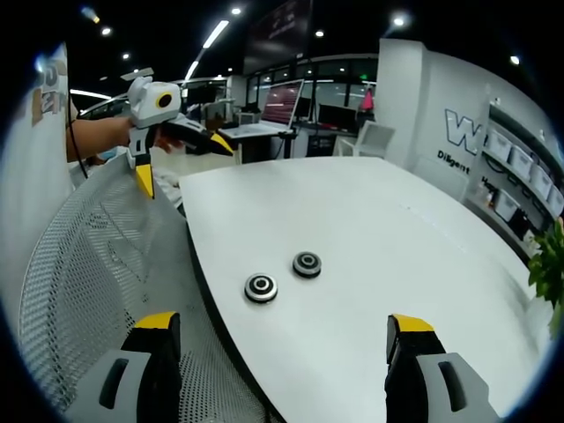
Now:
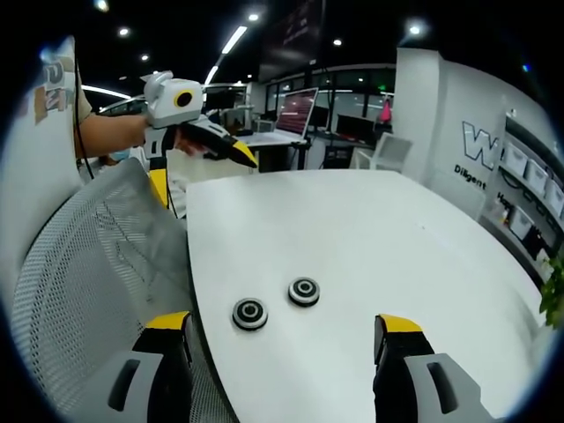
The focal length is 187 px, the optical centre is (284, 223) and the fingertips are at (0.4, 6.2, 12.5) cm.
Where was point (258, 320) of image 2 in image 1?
[270, 293]
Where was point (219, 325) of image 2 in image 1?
[232, 301]
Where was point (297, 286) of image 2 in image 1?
[301, 260]
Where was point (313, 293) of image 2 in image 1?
[315, 265]
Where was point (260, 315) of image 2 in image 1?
[271, 287]
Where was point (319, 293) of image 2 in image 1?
[321, 266]
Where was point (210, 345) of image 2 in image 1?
[225, 321]
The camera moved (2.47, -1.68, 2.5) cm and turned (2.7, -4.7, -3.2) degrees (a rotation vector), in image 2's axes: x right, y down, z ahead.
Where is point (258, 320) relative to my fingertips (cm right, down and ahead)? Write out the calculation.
In image 1: (270, 293)
Lens distortion: small
Corrected for the turn = (270, 293) rotated by (-2.7, 4.7, 3.2) degrees = (281, 302)
Parallax in x = 281 - 258 = 23 px
Pixels from centre = 281 - 284 = -3 px
Depth = (focal length × move right - pixels from centre × move ahead) / parallax = (187 × 2.47 - (-3) × 2.5) / 23 = (461.89 - (-7.5)) / 23 = 469.39 / 23 = 20.4 cm
Right of the camera ≈ -3.1 cm
Down from the camera ≈ 11.8 cm
From the fingertips = (right, down, depth) - fingertips = (-3.1, 11.8, 20.4) - (0.4, 6.2, 12.5) = (-3.5, 5.6, 7.9) cm
Is that point where the fingertips would close? no
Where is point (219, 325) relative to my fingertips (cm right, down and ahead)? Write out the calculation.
In image 1: (232, 301)
Lens distortion: too large to triangulate
Depth by eye ≈ 19.7 cm
Right of the camera ≈ -8.0 cm
Down from the camera ≈ 12.6 cm
From the fingertips = (right, down, depth) - fingertips = (-8.0, 12.6, 19.7) - (0.4, 6.2, 12.5) = (-8.4, 6.4, 7.2) cm
Is that point where the fingertips would close? no
